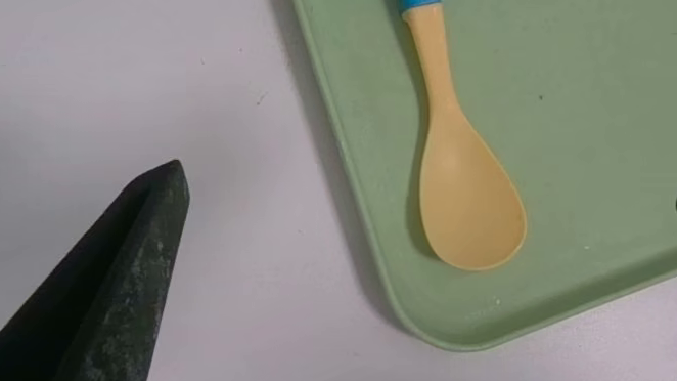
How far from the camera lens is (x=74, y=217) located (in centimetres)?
24.8

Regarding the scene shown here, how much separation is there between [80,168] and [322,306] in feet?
0.340

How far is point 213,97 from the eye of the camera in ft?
0.837

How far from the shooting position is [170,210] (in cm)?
11.5

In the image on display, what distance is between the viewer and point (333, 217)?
0.850 feet

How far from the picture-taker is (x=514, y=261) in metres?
0.264

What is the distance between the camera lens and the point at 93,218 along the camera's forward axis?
0.815 ft

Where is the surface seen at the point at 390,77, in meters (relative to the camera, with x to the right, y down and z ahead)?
(0.021, -0.044, 0.261)

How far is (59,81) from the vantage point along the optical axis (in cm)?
24.9

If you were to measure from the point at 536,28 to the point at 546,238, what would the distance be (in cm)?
8.7

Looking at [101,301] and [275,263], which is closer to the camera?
[101,301]

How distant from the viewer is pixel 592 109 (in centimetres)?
27.1

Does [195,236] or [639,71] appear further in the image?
[639,71]

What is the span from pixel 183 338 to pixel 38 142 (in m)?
0.089

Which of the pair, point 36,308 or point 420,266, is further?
point 420,266

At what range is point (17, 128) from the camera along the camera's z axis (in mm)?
247

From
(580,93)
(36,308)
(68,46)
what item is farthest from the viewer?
(580,93)

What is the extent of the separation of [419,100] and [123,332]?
189 mm

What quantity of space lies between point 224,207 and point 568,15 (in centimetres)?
16.1

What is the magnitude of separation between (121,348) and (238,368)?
0.552ft

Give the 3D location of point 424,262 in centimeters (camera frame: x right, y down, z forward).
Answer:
(3.5, 2.9, 26.0)

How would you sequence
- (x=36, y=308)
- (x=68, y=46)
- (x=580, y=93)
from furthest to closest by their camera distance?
(x=580, y=93)
(x=68, y=46)
(x=36, y=308)

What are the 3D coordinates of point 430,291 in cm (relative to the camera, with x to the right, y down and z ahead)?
(3.7, 4.0, 26.0)
